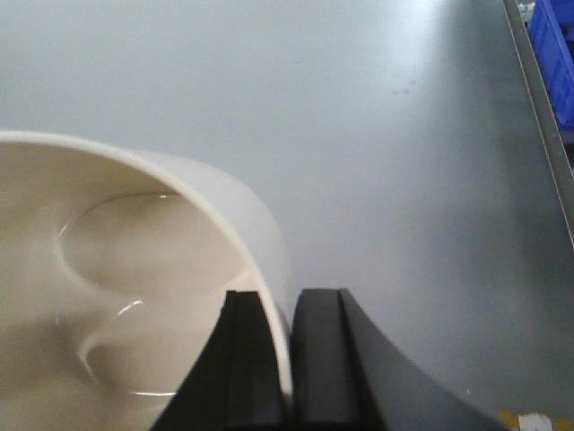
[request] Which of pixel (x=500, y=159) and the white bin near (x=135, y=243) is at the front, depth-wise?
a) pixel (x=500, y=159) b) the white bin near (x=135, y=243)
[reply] b)
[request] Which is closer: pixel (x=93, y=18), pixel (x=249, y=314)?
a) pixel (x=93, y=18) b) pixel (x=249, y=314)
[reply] b)
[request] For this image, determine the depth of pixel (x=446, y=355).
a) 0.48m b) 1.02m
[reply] b)
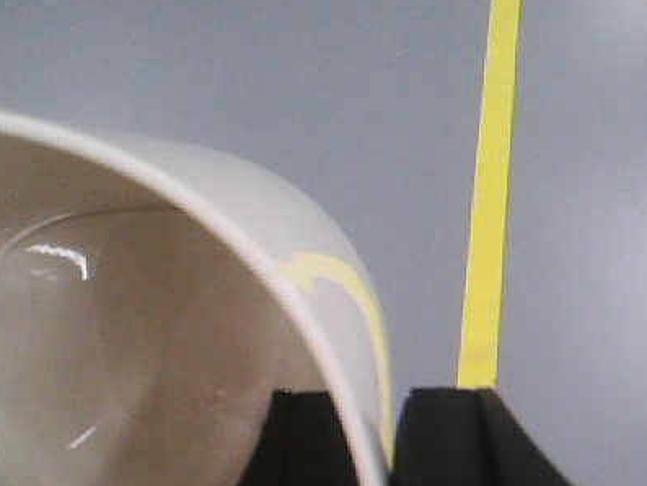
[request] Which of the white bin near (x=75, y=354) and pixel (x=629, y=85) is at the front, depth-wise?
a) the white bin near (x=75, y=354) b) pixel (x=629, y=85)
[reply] a)
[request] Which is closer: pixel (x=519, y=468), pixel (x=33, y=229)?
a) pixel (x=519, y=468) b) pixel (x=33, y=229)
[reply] a)
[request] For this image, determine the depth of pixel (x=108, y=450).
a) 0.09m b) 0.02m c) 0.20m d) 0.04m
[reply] c)
